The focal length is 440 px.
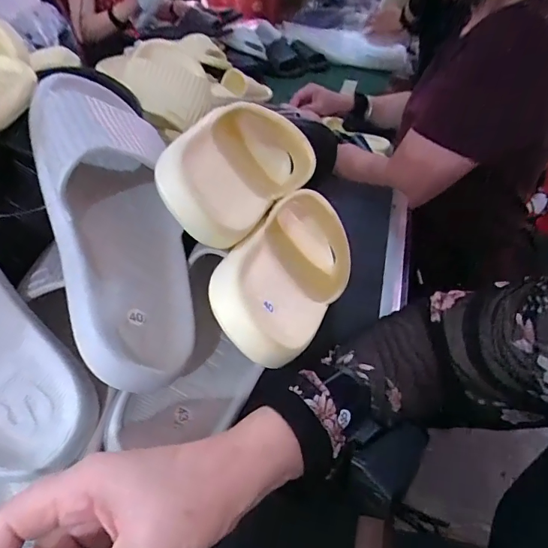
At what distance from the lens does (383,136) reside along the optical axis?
1032 mm

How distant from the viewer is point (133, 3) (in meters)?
2.034

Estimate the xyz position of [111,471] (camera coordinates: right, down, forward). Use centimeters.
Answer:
(-7.7, 9.4, 21.1)

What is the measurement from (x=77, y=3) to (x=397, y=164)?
2.055 meters

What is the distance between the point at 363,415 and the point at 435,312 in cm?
10.0

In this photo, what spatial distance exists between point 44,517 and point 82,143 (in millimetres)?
217

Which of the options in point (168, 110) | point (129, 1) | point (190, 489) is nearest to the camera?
point (190, 489)

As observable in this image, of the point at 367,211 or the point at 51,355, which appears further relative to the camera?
the point at 367,211

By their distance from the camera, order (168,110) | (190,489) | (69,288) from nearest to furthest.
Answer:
(190,489), (69,288), (168,110)

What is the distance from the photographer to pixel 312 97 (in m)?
1.038

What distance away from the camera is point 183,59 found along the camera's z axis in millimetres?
511

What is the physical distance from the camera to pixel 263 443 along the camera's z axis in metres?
0.247

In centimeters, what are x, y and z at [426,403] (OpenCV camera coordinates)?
(11.9, 10.1, 34.4)

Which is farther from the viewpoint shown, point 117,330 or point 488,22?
point 488,22

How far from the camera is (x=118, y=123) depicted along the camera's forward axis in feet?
1.089

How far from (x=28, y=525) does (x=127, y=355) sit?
10.2 centimetres

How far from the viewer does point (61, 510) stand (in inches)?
7.87

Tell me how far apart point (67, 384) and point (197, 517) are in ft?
0.465

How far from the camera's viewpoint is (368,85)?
1540mm

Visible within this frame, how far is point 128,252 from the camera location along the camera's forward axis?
32.6cm

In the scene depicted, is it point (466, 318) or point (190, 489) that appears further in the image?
point (466, 318)

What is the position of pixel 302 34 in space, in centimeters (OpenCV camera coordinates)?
(10.8, -91.6, 169.0)

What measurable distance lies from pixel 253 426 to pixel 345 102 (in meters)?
0.969
